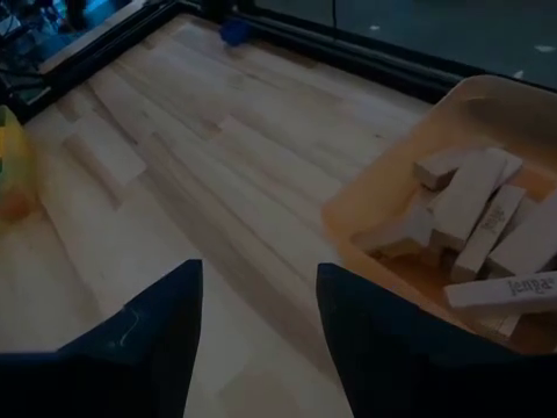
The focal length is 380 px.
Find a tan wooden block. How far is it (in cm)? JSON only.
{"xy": [551, 290], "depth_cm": 20.6}
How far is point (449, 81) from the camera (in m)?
0.371
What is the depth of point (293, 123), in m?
0.431
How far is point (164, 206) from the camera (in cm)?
41.9
